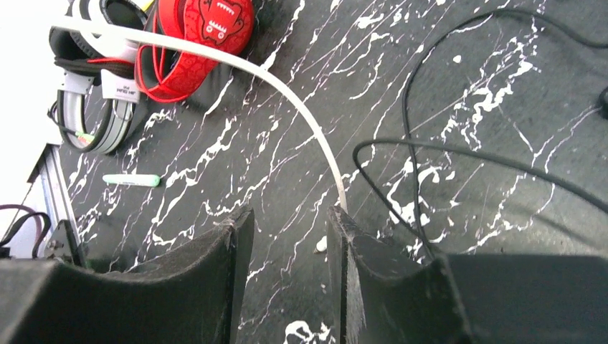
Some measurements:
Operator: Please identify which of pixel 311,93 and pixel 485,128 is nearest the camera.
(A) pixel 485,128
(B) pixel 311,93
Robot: (A)
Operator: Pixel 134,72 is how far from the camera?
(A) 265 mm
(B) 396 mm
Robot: (B)
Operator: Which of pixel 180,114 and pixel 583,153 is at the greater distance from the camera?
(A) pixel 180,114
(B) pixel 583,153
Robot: (A)
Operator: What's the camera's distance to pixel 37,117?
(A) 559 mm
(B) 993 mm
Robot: (A)
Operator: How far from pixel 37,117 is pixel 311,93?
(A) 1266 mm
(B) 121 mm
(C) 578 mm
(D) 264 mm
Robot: (C)
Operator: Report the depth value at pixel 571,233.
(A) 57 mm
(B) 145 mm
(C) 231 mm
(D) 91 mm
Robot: (B)
